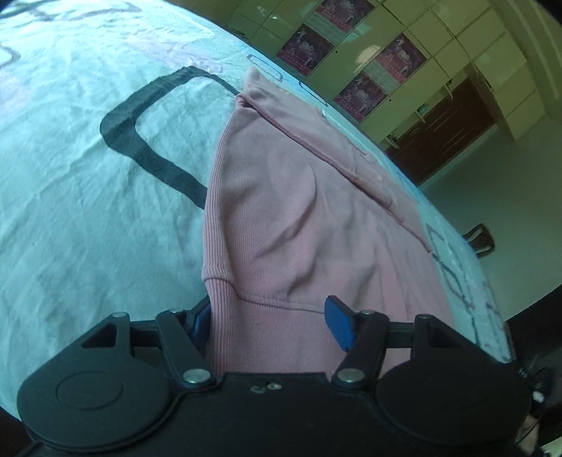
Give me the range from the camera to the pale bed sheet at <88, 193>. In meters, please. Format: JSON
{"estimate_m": 0.13}
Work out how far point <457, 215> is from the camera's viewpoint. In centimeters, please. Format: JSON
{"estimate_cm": 274}
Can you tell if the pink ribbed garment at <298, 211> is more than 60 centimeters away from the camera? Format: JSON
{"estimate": false}
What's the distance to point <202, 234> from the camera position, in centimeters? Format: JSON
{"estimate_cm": 16}
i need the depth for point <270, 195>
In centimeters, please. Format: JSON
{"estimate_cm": 24}
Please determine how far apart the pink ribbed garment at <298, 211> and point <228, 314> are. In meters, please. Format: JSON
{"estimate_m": 0.14}
